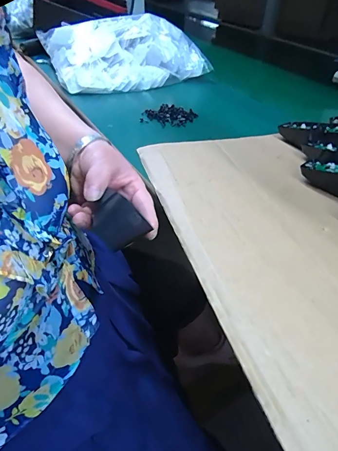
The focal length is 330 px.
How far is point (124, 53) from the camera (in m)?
0.714
